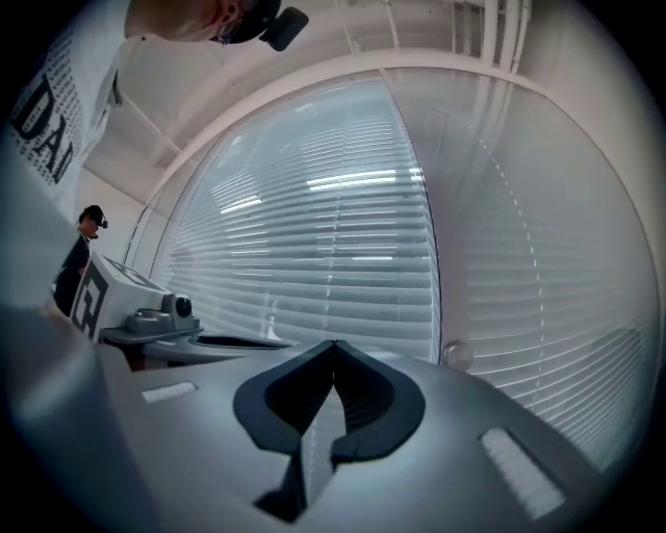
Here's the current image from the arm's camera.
Is the surface at (314, 276) out past 400 millimetres from the camera? -> No.
is the surface at (284, 310) closer than 400 millimetres to the camera -> Yes.
Give me the depth of the surface at (378, 196). Tell me briefly. -> Depth: 285 millimetres.
Camera distance of the surface at (225, 247)? Tell me briefly. -> Roughly 378 millimetres from the viewpoint.
The surface at (447, 326) and the surface at (369, 218): how much farther off is the second one? Tell me briefly. -> Roughly 95 millimetres farther from the camera.
the depth at the surface at (411, 218)? Tell me briefly. -> Estimated at 253 millimetres.
how far is the surface at (314, 276) from the surface at (284, 310) in real life
Tell me briefly. -> Around 85 millimetres.
